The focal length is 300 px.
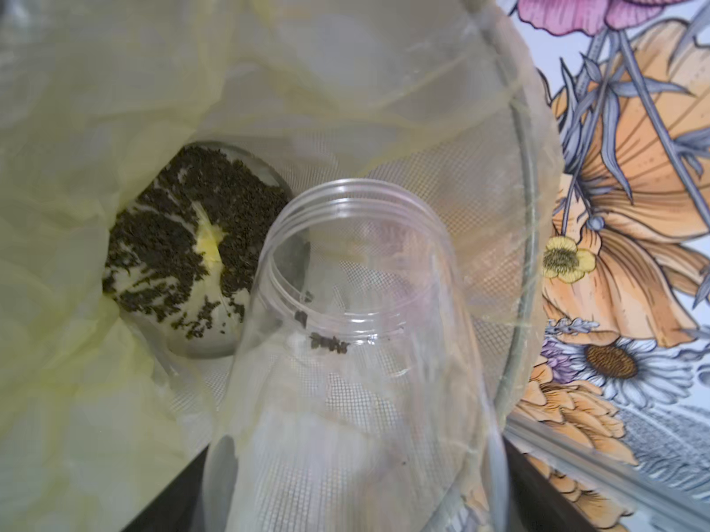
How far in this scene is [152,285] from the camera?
0.297 metres

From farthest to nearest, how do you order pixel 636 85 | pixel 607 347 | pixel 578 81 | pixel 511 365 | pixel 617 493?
pixel 617 493 → pixel 607 347 → pixel 578 81 → pixel 636 85 → pixel 511 365

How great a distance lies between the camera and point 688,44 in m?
0.209

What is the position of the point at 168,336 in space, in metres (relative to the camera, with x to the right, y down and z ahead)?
(-0.193, 0.069, 0.310)

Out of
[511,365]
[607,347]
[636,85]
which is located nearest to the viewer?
[511,365]

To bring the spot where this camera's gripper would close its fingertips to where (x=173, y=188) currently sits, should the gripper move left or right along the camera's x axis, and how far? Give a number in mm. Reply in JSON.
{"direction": "left", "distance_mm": 180}

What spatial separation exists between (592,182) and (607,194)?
0.017 m

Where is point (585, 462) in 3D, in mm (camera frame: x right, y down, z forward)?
(363, 288, 450)

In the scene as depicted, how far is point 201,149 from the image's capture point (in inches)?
12.02

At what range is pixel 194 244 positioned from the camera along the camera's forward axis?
0.315m

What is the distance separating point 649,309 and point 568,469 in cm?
30.7

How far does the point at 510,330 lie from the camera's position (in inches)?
7.51

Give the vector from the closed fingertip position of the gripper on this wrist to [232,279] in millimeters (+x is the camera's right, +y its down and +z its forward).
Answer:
(-143, -40, 250)

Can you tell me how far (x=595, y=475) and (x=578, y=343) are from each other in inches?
8.89

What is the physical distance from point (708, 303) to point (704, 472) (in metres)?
0.240

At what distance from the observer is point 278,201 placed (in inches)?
14.04

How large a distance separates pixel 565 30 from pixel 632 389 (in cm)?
38.5

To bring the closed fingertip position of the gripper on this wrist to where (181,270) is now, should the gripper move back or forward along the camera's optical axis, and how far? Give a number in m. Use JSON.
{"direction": "forward", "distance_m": 0.217}

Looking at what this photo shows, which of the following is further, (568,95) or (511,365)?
(568,95)

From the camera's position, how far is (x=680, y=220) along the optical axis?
25.5cm

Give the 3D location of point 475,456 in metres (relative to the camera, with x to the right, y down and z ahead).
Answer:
(0.047, 0.069, 0.112)

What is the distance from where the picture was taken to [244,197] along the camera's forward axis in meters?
0.340

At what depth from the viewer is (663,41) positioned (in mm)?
216

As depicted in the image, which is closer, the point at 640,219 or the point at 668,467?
the point at 640,219

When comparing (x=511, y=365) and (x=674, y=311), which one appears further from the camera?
(x=674, y=311)

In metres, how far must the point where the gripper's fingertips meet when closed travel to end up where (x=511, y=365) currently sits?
0.139

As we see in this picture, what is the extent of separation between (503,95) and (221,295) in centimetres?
31.4
